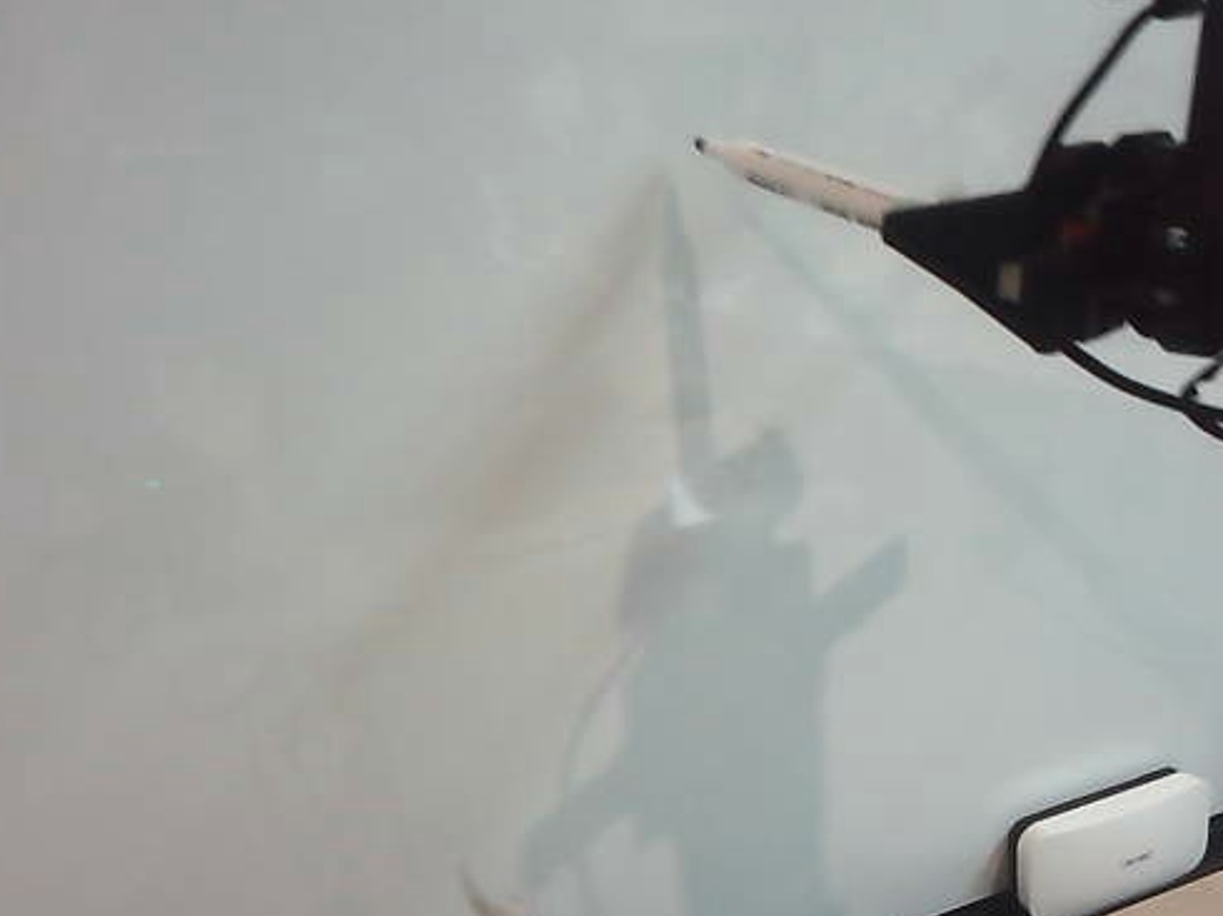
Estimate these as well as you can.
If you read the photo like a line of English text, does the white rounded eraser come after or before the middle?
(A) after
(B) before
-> A
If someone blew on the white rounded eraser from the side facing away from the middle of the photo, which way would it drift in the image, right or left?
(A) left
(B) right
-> A
